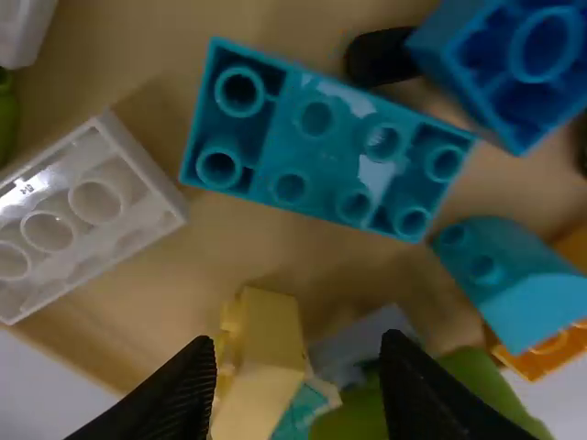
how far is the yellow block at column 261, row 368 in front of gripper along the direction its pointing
0.5 cm.
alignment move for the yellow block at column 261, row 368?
Left 1.2 cm / down 1.1 cm.
